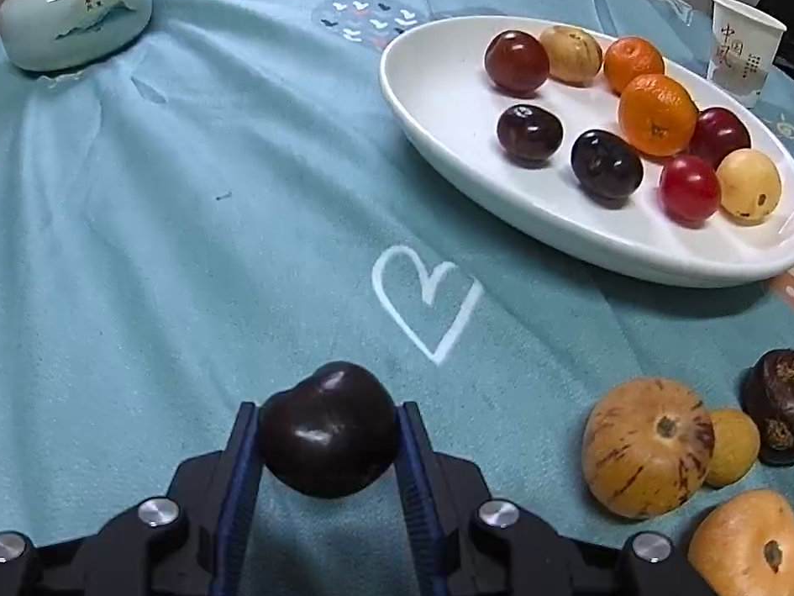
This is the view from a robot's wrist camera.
Q: I'd like to know the width of the dark purple plum. (in cm) Round it. Number only.
A: 3
Q: Can you tell me which is farther away, the dark purple plum or the lidded pale-green ceramic jar?
A: lidded pale-green ceramic jar
